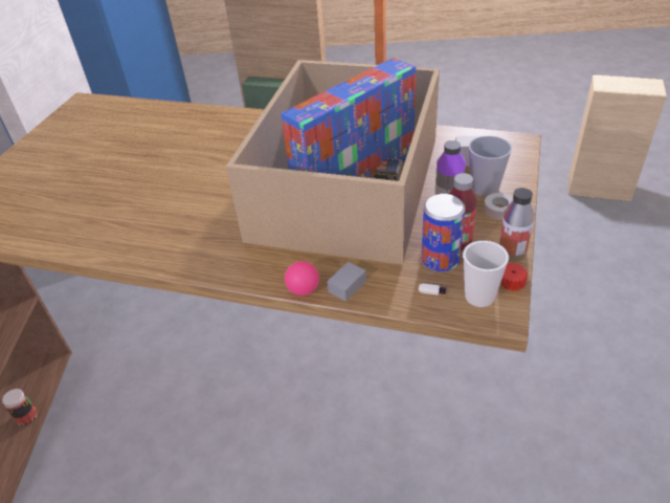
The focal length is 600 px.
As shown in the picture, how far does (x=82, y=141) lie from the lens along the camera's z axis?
4.666ft

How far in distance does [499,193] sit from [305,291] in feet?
1.434

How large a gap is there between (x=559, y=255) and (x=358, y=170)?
1.390 m

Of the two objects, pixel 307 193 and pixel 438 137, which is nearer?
pixel 307 193

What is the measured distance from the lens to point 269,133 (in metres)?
1.152

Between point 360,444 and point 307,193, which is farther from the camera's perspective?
point 360,444

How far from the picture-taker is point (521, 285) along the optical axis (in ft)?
3.235

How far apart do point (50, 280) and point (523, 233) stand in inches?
77.24

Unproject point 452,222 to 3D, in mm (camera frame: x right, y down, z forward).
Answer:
(187, -46, 954)

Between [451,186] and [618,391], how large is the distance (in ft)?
3.597

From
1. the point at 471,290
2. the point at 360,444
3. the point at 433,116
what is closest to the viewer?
the point at 471,290

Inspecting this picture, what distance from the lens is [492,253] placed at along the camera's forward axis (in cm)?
95.1

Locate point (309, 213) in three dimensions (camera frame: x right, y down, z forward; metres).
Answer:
(-0.043, -0.065, 1.027)

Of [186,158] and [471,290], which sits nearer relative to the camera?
[471,290]

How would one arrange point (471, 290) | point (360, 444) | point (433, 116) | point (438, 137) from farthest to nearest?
point (360, 444) → point (438, 137) → point (433, 116) → point (471, 290)

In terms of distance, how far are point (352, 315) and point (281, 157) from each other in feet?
1.344

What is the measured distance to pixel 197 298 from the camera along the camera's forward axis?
2227 mm

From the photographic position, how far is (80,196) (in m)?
1.262

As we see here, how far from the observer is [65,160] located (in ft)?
4.483

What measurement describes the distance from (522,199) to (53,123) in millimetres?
1153

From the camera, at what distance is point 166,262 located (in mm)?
1094

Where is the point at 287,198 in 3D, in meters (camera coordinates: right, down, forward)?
(-0.080, -0.089, 1.018)

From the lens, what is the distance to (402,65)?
1125 millimetres
